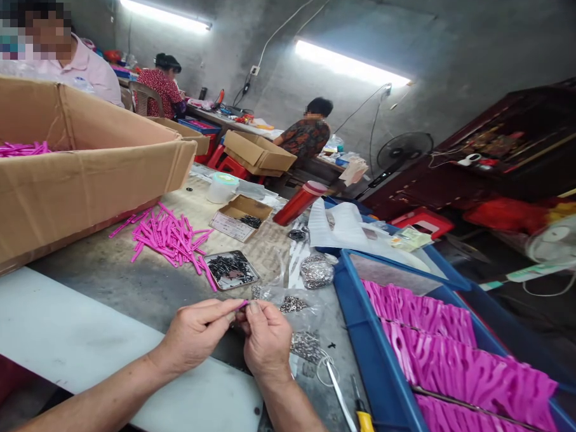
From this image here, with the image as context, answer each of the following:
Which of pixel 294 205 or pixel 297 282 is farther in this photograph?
pixel 294 205

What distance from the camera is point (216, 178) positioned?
1.697ft

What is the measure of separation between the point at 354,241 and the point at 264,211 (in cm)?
26.9

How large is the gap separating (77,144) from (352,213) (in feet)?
2.792

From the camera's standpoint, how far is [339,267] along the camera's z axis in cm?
53.9

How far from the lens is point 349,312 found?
0.447 metres

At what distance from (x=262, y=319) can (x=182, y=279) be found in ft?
0.571

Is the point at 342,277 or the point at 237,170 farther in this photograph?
the point at 237,170

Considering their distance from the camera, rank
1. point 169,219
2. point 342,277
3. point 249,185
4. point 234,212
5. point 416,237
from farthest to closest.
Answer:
point 416,237 → point 249,185 → point 234,212 → point 342,277 → point 169,219

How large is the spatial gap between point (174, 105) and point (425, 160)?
8.271 ft

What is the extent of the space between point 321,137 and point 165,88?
4.858ft

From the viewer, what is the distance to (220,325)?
211 mm

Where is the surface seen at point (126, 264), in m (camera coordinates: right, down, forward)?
(-0.275, 0.112, 0.274)

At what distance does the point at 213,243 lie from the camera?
0.436 metres

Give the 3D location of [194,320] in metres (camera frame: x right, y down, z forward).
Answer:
(-0.098, 0.153, 0.190)

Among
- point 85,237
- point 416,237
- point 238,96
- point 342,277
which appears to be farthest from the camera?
point 238,96

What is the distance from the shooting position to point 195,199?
1.818ft

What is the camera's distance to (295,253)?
0.566m

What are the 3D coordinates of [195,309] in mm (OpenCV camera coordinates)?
(-104, 145, 205)

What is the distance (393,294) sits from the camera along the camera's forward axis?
0.498 meters

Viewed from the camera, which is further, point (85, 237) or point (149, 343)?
point (85, 237)

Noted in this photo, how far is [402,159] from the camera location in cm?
239.7

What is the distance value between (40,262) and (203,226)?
1.059ft
